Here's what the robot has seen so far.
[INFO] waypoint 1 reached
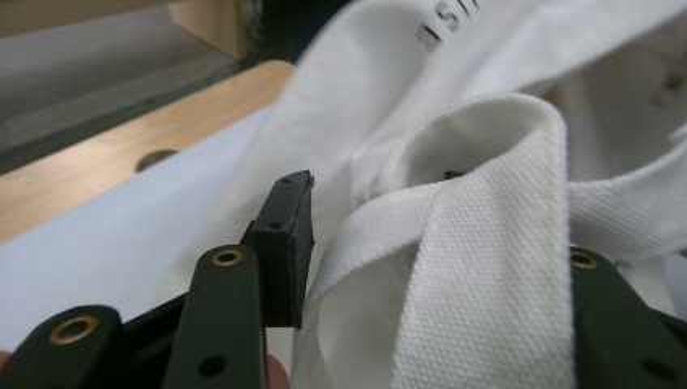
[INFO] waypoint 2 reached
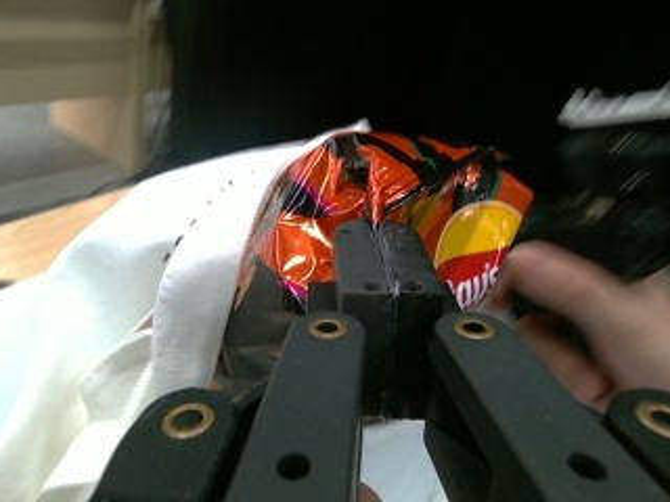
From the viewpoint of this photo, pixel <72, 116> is 191.9cm away.
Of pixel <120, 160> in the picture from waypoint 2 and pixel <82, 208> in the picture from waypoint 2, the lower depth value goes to pixel <82, 208> in the picture from waypoint 2.
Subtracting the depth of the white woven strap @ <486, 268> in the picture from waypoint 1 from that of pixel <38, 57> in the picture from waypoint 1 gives 154.7cm.
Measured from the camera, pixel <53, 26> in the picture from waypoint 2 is 131.4cm away.
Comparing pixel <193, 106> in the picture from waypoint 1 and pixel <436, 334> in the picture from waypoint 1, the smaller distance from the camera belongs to pixel <436, 334> in the picture from waypoint 1.
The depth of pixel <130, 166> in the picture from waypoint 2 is 182.9cm.
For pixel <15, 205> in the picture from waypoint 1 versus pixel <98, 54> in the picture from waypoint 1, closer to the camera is pixel <15, 205> in the picture from waypoint 1.
